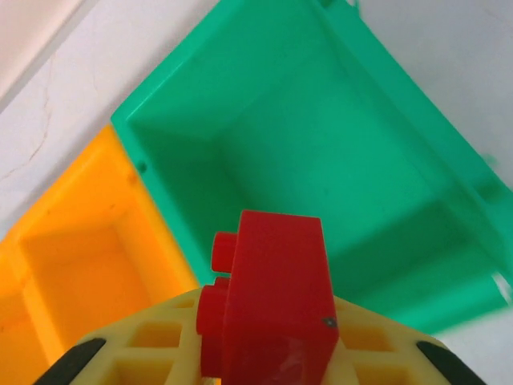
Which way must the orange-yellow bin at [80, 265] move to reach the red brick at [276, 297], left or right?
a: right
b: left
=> a
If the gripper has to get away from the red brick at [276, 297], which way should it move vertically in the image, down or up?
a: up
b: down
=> b
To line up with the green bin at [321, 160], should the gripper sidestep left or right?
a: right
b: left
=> a
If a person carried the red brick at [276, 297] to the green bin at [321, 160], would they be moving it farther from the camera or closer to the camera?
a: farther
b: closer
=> a
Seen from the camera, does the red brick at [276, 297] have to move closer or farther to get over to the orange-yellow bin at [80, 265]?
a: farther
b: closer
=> a
